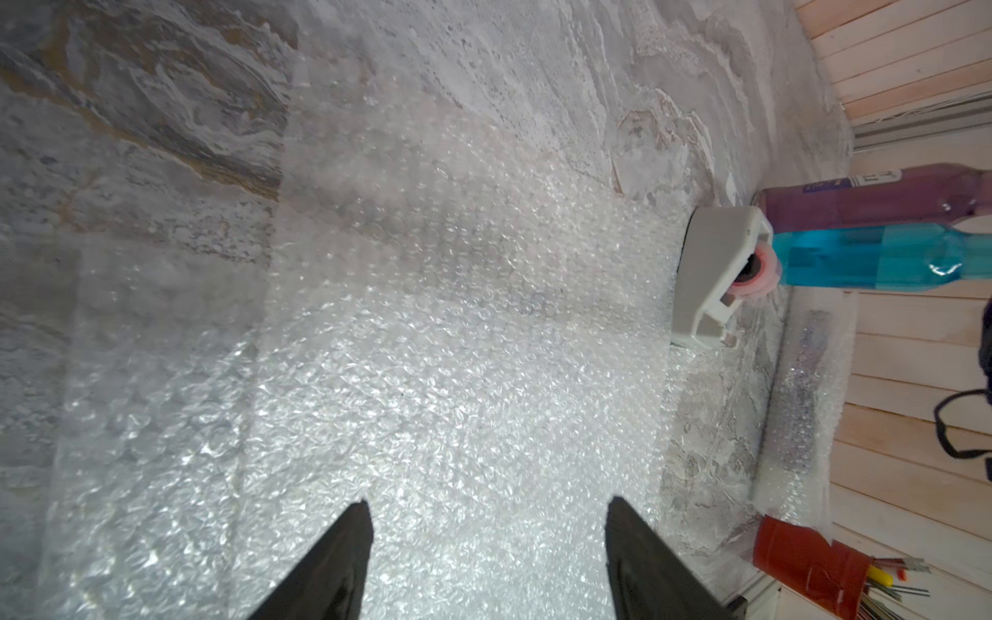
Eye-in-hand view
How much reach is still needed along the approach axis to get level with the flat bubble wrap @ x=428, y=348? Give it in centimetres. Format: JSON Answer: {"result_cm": 9.4}
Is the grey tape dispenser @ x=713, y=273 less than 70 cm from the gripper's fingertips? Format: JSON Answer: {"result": true}
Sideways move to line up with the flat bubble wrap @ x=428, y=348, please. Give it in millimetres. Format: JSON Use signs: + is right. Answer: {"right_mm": -31}
